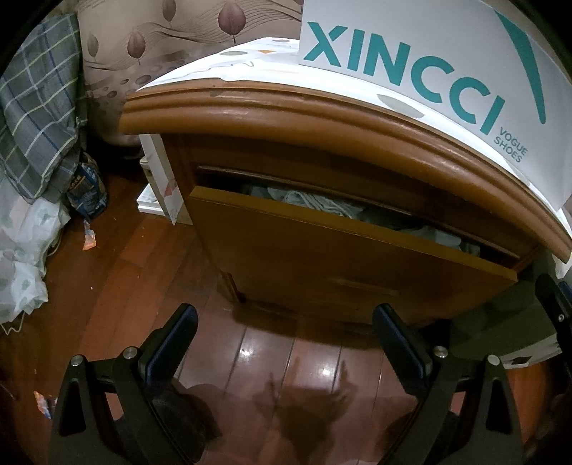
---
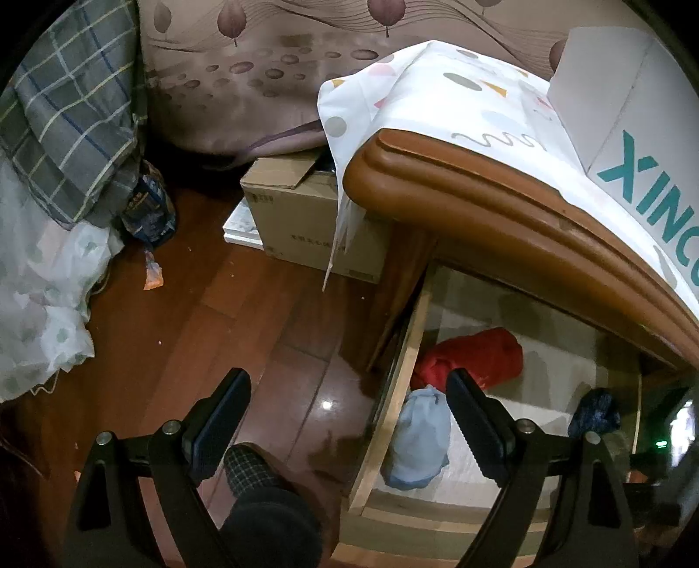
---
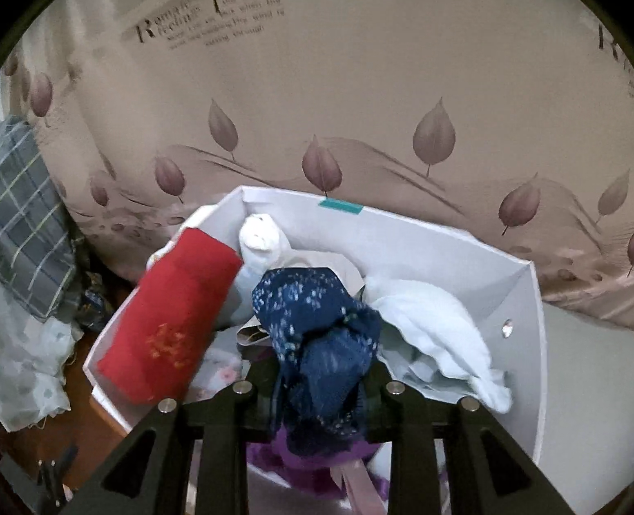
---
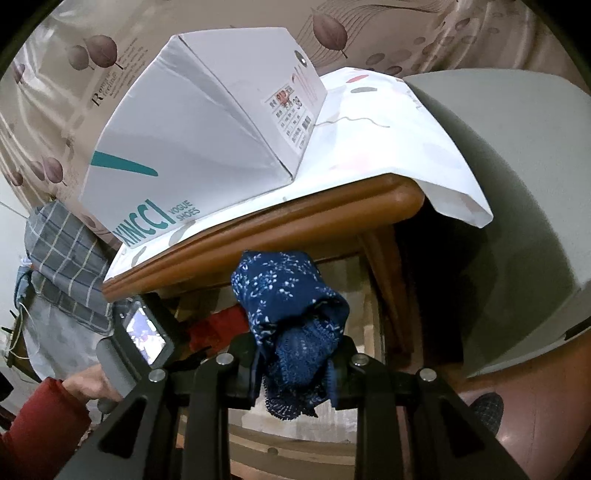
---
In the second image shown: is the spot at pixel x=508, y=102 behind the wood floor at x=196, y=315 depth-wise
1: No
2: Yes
1: No

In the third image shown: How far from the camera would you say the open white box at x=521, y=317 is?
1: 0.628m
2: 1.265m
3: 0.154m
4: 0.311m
3: 0.154m

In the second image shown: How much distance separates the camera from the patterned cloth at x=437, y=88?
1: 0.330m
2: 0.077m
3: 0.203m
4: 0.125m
4: 0.125m

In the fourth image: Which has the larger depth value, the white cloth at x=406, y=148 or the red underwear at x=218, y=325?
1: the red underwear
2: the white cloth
1: the red underwear

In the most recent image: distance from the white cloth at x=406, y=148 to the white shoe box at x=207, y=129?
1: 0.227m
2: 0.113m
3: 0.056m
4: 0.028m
2: 0.113m

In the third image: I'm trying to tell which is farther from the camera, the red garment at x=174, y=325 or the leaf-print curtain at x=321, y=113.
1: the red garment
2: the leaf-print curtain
2: the leaf-print curtain

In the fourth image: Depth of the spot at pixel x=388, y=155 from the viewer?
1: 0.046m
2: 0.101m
2: 0.101m

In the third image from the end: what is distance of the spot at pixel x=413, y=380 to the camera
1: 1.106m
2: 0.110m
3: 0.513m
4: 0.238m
4: 0.238m

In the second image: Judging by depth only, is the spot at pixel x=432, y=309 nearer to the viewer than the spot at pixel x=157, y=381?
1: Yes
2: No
1: Yes

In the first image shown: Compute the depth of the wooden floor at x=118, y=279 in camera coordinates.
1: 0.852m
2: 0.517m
2: 0.517m

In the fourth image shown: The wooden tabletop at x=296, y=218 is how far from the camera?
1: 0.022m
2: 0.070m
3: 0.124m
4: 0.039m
3: 0.124m

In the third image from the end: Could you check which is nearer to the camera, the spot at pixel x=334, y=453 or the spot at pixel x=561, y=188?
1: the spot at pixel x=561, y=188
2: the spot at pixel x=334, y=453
1: the spot at pixel x=561, y=188

